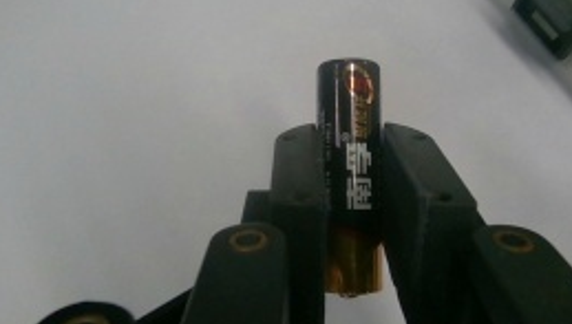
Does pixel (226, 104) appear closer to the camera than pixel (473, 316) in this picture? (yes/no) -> No
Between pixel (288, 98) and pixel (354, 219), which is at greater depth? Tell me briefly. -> I'd go with pixel (288, 98).
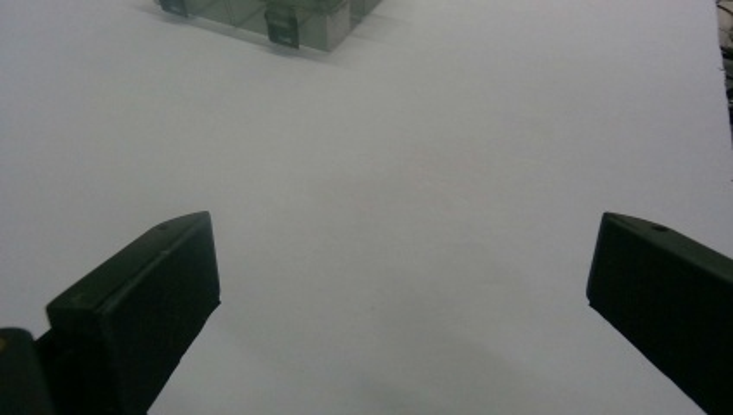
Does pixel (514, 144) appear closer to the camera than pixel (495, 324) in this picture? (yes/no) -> No
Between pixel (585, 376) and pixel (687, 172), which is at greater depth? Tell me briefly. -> I'd go with pixel (687, 172).
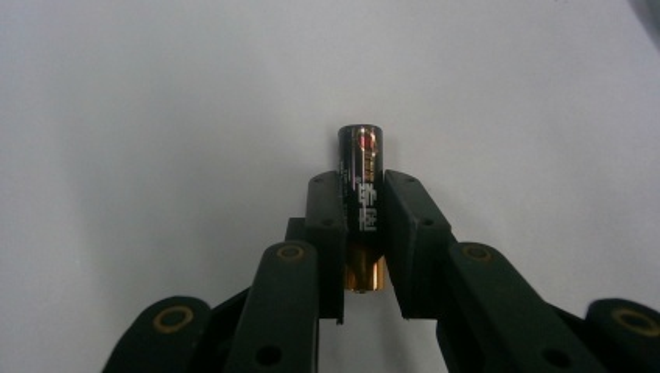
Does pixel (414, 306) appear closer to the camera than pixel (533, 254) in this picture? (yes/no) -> Yes
